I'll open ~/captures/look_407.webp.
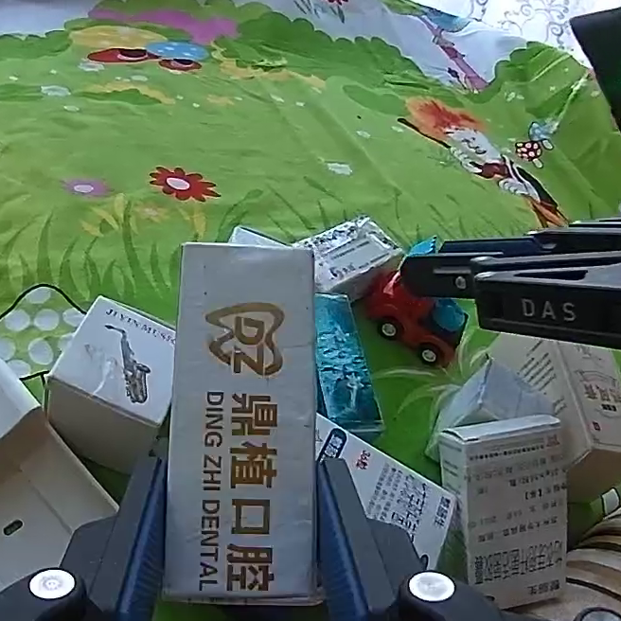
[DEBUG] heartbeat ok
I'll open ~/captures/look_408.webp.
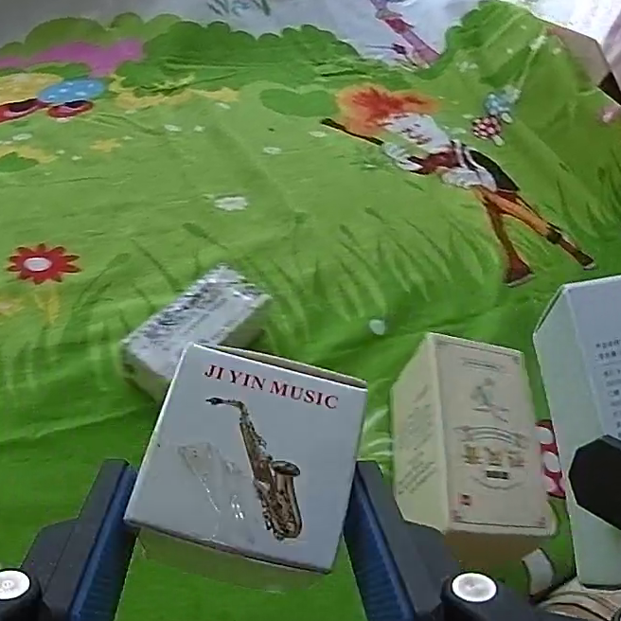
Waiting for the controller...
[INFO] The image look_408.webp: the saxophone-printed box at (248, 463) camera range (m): 0.11
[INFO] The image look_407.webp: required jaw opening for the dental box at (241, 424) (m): 0.03
